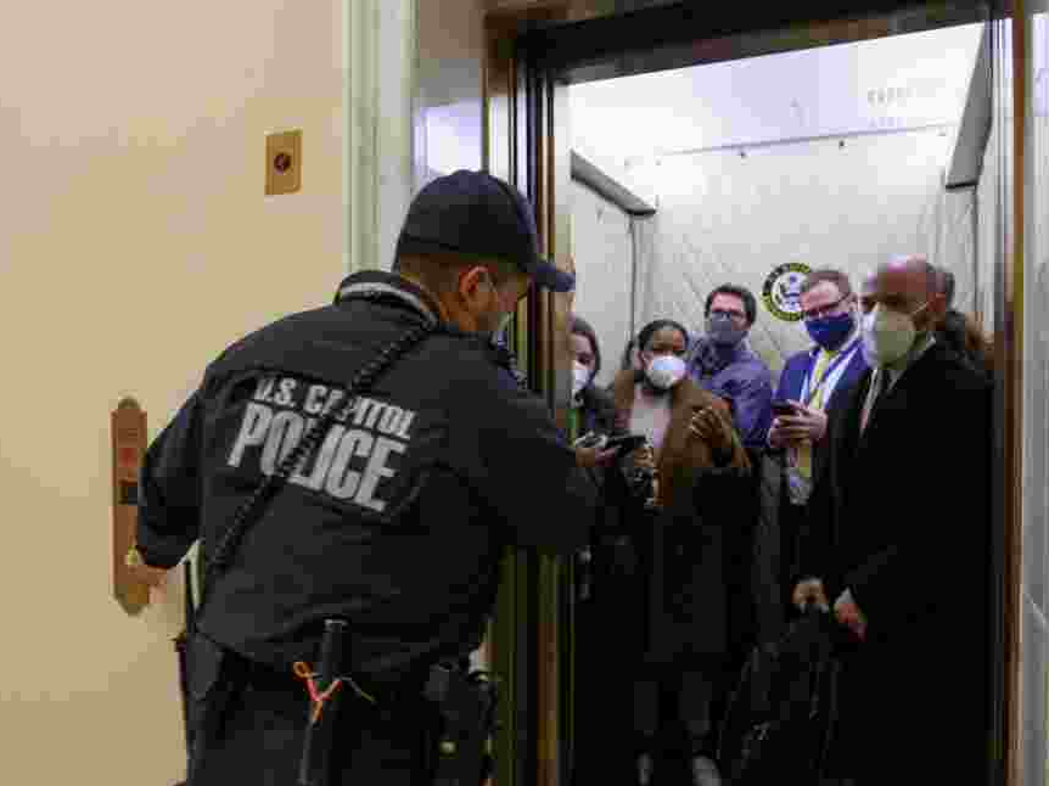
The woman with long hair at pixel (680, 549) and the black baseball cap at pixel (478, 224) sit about 1.64 meters from each other.
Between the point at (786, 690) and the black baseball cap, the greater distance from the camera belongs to the point at (786, 690).
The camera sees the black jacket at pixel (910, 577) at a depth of 2.47 meters.
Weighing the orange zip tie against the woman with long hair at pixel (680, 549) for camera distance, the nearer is the orange zip tie.
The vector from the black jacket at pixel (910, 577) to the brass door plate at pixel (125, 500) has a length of 1.77 meters.
